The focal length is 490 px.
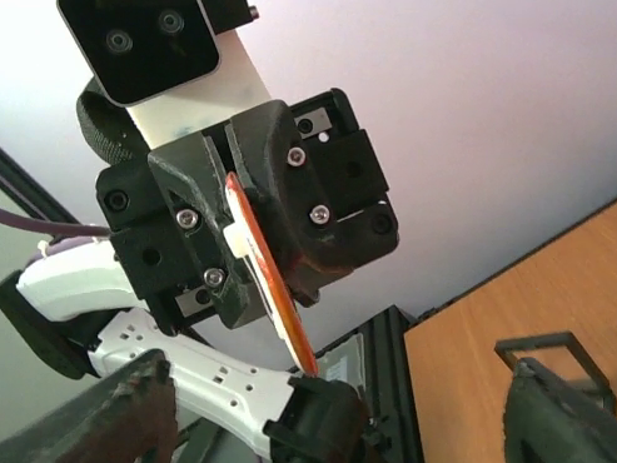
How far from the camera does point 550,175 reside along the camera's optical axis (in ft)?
2.109

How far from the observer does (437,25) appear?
57.3 cm

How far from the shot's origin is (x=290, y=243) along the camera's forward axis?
11.2 cm

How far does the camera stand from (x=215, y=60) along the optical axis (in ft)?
0.563

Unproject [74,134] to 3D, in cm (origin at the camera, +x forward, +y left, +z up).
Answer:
(66.9, 31.5, 13.1)

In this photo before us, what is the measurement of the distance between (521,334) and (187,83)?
481mm

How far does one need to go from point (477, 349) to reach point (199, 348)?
30.8 centimetres

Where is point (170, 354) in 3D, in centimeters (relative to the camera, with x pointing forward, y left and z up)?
(47.0, 12.8, -11.4)

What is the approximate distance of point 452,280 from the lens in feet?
2.386

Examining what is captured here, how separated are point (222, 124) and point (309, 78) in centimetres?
47.1

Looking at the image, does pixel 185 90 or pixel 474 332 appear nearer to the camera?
pixel 185 90

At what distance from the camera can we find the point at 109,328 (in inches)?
19.04

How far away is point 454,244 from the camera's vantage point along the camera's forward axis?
27.60 inches

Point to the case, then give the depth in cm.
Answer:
(557, 359), 46.8 cm

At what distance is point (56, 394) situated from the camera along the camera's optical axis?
38.52 inches

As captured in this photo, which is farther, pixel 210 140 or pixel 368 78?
pixel 368 78

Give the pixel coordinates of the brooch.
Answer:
(272, 269)

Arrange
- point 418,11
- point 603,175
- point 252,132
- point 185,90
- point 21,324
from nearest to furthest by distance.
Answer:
point 252,132, point 185,90, point 21,324, point 418,11, point 603,175

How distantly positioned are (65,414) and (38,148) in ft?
2.343
